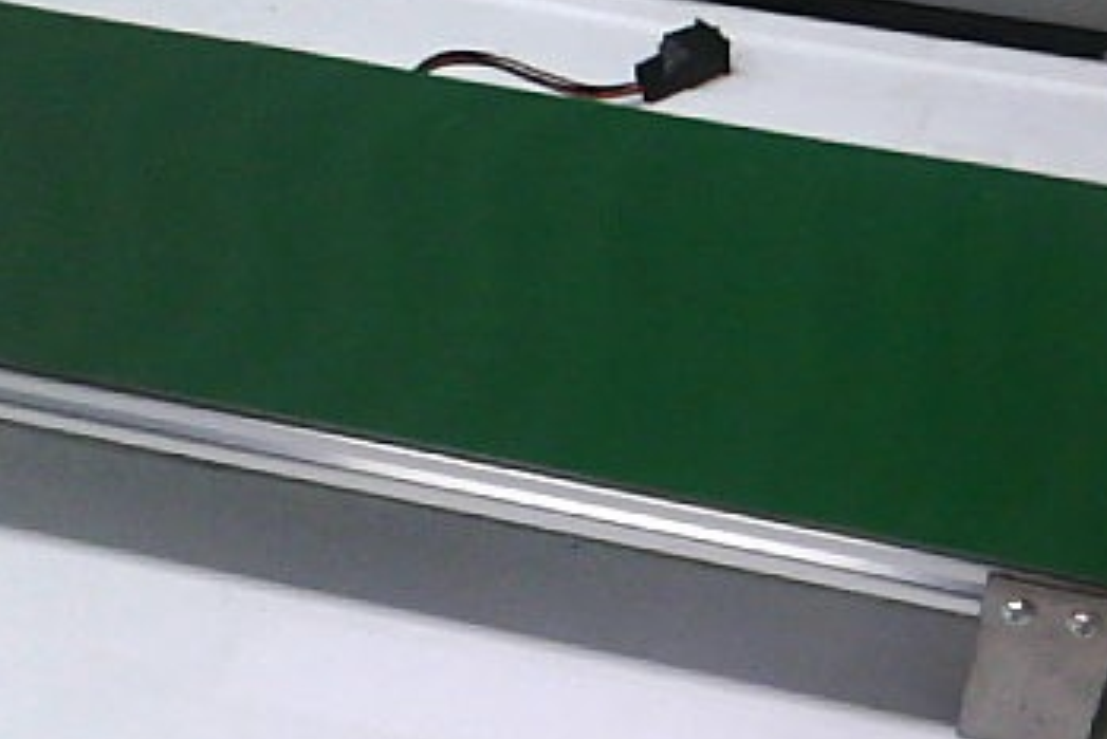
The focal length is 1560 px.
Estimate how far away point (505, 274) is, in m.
0.429
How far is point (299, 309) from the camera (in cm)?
41.9
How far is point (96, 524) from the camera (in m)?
0.462
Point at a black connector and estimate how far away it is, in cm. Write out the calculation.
Pixel: (689, 58)
Edges: (638, 78), (725, 41)
Span in the image = √((725 − 638)² + (78 − 41)²) = 95 px
Actual span ≈ 3.8 cm
Distance = focal length × actual span ÷ span in the image = 1560 × 3.8 ÷ 95 = 62.4 cm
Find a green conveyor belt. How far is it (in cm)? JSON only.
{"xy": [1007, 369], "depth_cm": 40.7}
